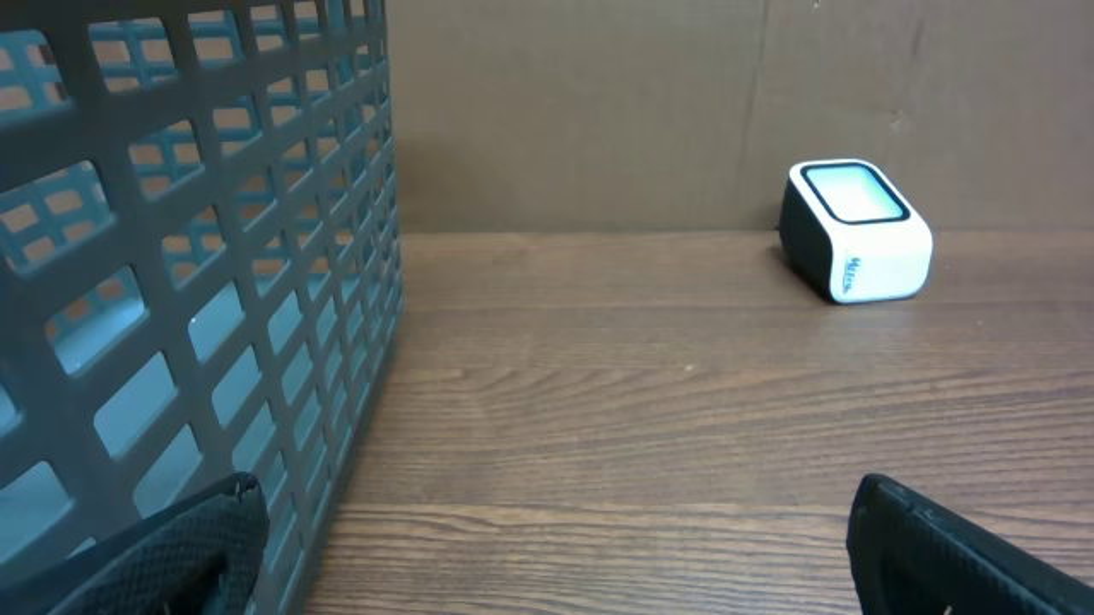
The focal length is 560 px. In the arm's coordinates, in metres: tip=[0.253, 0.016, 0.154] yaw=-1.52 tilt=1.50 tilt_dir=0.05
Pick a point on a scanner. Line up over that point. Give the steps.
Scanner: at (855, 231)
Spot straight below the gripper: below the image
Offset right in the image: about 0.250 m
Offset up in the image: about 0.359 m
Image right, in the arm's axes = (cos(yaw), sin(yaw)) = (cos(-1.52), sin(-1.52)) = (0.051, -0.999)
Image up, in the arm's axes = (-sin(yaw), cos(yaw)) = (0.999, 0.051)
Move = offset right * image right + offset up * image up = 0.250 * (0.051, -0.999) + 0.359 * (0.999, 0.051) = (0.371, -0.231) m
Target = tip + move = (0.253, 0.016) + (0.371, -0.231) = (0.624, -0.215) m
Length of the move = sqrt(0.371^2 + (-0.231)^2) = 0.437 m
Lined up before moving (within 0.02 m)? 0.437 >= 0.02, so no
